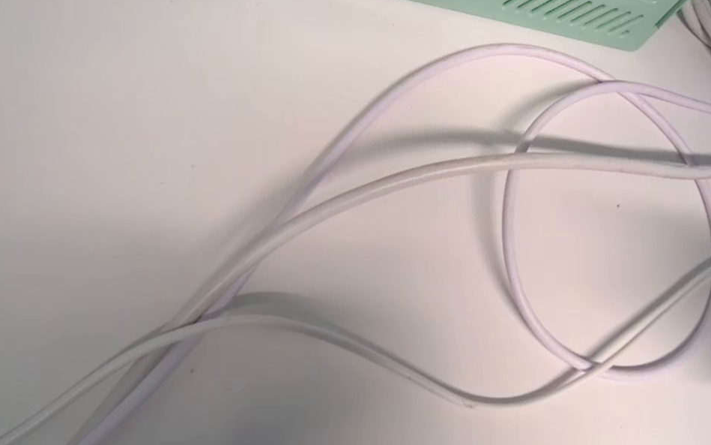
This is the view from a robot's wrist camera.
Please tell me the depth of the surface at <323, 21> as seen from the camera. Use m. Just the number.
0.192
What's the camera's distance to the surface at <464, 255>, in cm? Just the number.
17.4
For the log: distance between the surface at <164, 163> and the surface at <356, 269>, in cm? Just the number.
6.5
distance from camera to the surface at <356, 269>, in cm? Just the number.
16.6
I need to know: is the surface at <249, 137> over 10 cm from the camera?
Yes.
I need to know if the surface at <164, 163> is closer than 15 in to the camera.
Yes.
